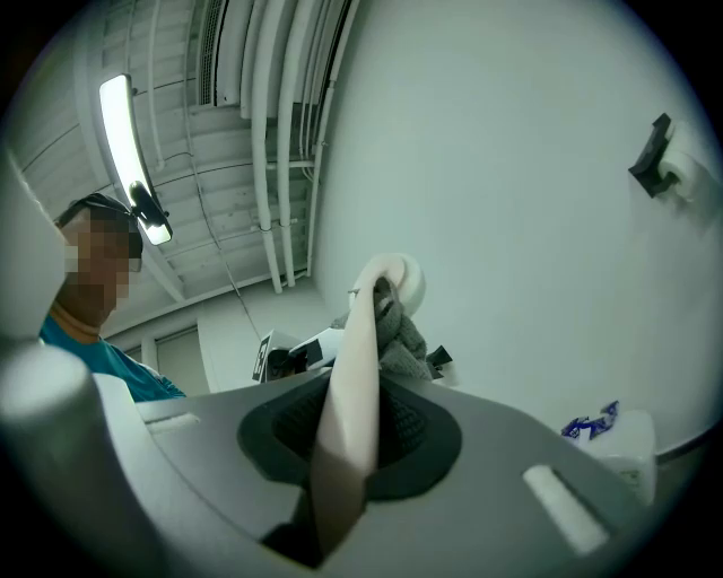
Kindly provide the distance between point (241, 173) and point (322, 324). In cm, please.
168.9 cm
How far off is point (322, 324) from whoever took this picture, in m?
1.858 m
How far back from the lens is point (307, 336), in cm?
174.9 cm
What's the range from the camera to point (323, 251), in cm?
161.1 cm
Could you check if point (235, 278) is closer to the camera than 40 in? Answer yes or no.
No
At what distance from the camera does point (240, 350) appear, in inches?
59.0 in
